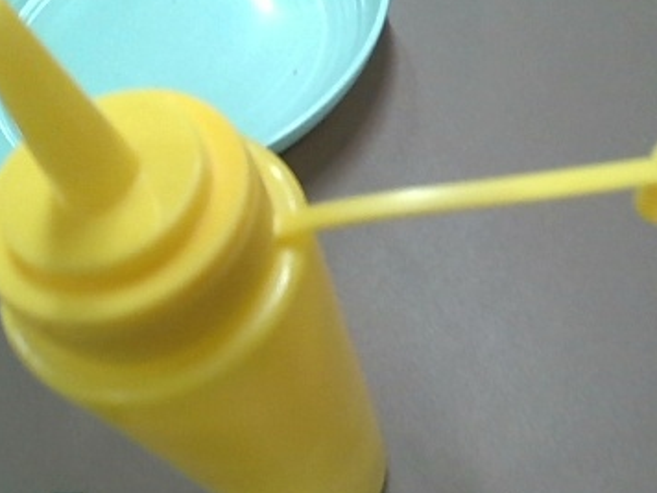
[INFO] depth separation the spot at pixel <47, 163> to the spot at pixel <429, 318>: 15.8 cm
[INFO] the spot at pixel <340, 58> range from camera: 29.6 cm
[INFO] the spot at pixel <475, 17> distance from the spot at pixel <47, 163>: 26.2 cm
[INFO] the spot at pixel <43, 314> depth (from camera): 8.7 cm
